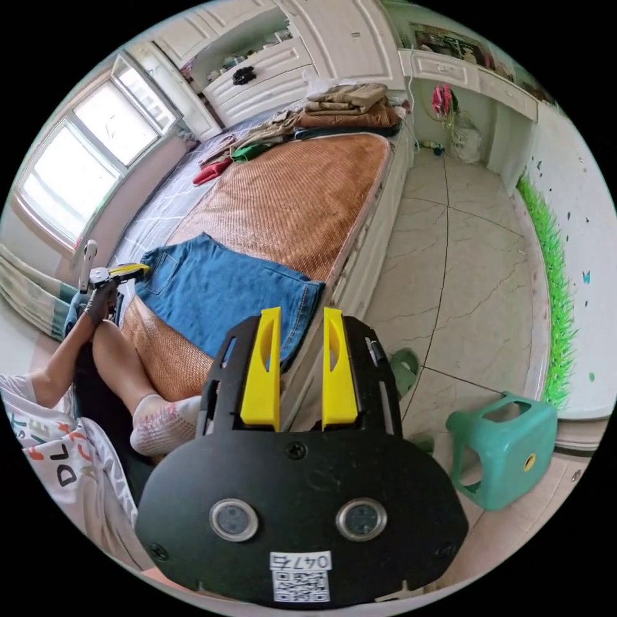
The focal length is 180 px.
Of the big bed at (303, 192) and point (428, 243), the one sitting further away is point (428, 243).
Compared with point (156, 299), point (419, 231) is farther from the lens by 41.3 centimeters.
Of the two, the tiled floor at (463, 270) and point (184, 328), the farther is the tiled floor at (463, 270).
